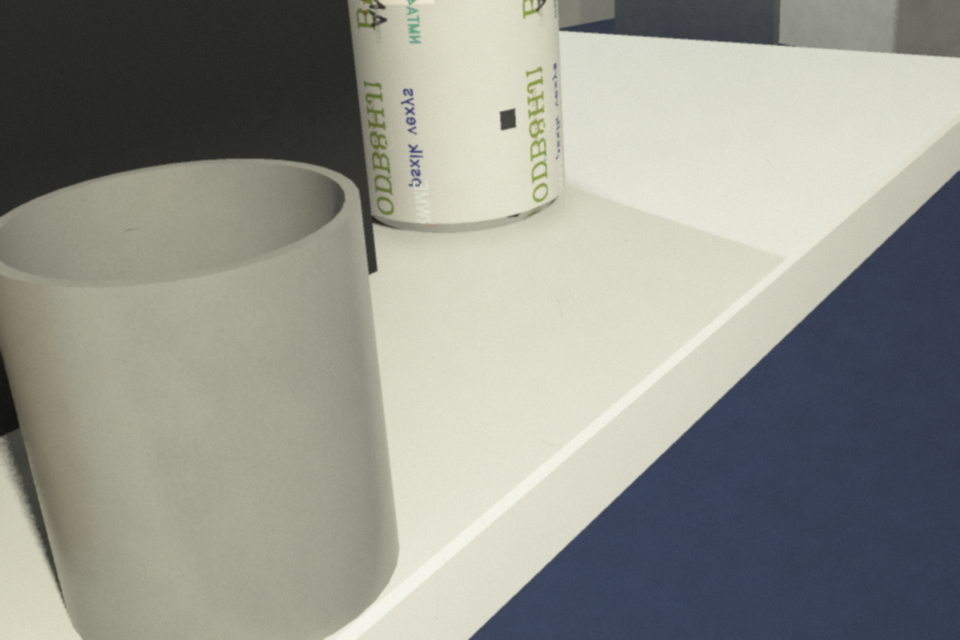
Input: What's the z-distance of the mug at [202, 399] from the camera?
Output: roughly 22.6 cm
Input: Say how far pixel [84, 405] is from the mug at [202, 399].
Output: roughly 2.2 cm
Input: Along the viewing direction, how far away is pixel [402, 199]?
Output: roughly 47.2 cm
